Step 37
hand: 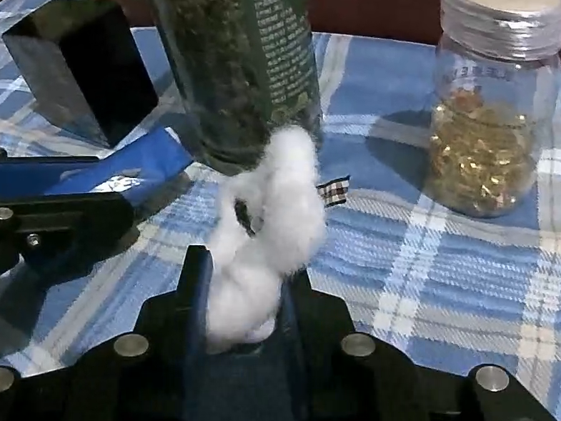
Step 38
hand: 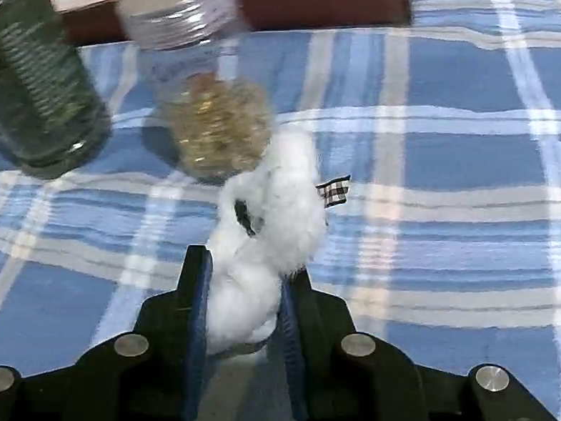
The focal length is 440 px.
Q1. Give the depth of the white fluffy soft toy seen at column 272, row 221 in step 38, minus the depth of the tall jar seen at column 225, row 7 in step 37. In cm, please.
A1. -2.2 cm

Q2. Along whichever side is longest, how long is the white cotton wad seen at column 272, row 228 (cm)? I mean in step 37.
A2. 5.7 cm

